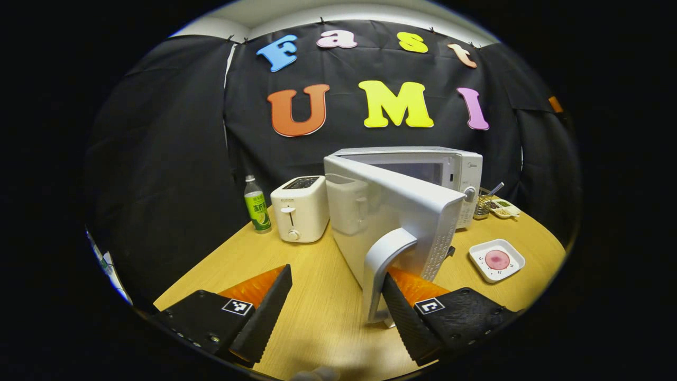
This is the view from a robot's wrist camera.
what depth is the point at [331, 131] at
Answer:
About 28.1 inches.
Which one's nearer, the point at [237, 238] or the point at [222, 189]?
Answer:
The point at [237, 238].
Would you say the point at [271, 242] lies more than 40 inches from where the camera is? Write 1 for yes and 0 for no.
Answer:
0
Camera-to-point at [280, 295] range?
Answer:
About 4.0 inches.
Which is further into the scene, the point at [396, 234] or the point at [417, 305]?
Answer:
The point at [396, 234].
